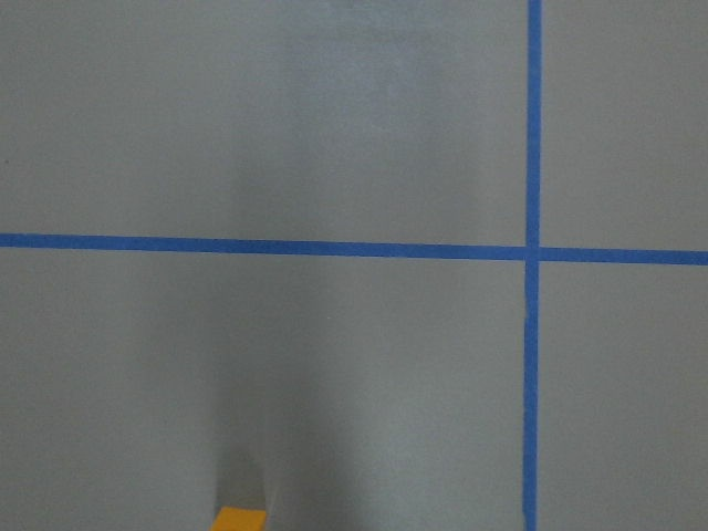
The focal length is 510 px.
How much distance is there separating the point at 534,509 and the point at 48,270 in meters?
0.385

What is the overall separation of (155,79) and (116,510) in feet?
1.018

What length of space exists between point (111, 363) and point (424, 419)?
22.6 cm

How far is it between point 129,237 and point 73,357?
0.095 metres

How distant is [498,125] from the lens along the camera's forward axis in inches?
14.47

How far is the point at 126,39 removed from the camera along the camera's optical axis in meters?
0.373

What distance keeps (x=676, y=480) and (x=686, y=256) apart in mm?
158

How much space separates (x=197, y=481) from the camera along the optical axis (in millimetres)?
362

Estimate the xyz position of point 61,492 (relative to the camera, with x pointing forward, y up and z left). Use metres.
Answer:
(0.362, -0.163, 0.209)

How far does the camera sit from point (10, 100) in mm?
372

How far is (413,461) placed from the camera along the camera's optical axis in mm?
360

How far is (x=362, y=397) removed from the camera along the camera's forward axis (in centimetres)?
36.2

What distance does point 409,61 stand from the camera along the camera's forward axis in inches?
14.56

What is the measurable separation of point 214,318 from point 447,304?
0.167 metres

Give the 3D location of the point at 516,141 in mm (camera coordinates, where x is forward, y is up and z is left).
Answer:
(367, 88, -115)

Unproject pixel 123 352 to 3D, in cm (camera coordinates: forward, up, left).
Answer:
(36.5, -6.3, 16.6)

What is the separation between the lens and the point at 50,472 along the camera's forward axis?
36.2cm

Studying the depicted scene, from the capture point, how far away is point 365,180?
36.7 centimetres
